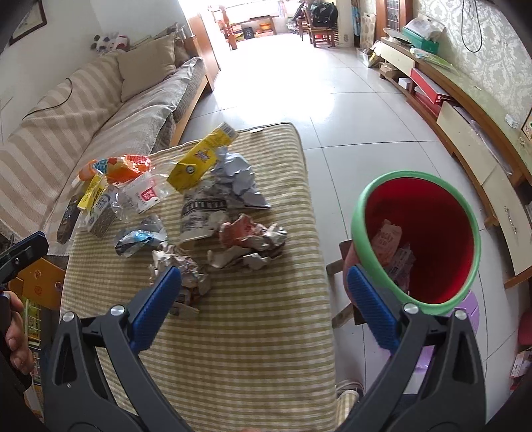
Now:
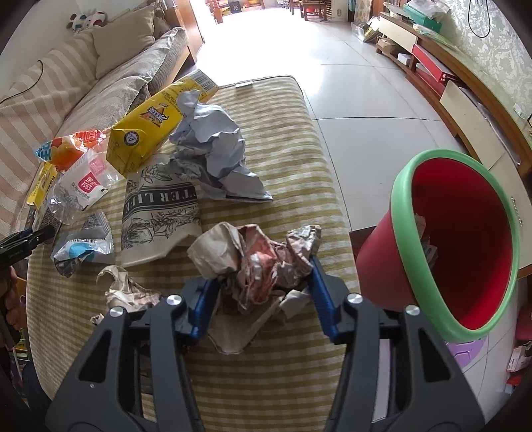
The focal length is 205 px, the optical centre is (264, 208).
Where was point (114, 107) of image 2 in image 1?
[145, 133]
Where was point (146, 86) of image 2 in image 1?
[171, 114]
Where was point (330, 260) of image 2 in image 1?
[302, 241]
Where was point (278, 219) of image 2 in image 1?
[274, 218]
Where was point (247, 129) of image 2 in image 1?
[257, 165]
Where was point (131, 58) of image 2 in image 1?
[154, 86]
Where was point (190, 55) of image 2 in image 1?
[207, 84]
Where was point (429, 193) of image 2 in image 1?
[400, 206]
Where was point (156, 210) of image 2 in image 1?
[205, 211]
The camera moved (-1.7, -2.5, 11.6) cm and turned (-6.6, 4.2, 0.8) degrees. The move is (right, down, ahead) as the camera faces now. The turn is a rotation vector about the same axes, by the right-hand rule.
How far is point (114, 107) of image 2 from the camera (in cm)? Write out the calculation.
Same point in image 1: (145, 133)
Lens distortion: too large to triangulate
Depth by eye ≈ 50.3 cm
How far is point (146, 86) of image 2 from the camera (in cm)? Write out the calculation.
Same point in image 1: (171, 114)
Lens distortion: too large to triangulate
Depth by eye ≈ 64.4 cm
